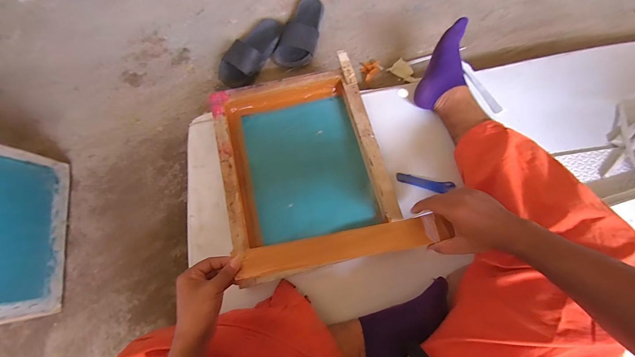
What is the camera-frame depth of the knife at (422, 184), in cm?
66.1
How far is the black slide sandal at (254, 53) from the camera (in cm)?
82.5
